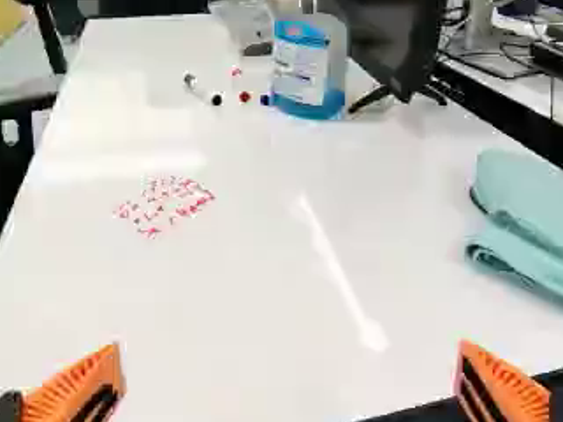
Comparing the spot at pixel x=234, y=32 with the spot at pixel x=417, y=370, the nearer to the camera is the spot at pixel x=417, y=370.
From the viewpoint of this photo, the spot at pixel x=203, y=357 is 11 inches away.
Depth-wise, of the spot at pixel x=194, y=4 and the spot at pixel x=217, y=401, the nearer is the spot at pixel x=217, y=401.
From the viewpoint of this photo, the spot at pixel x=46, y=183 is 18 inches away.
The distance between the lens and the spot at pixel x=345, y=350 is 11 inches.
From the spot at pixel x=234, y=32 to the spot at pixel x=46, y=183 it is 24 inches.
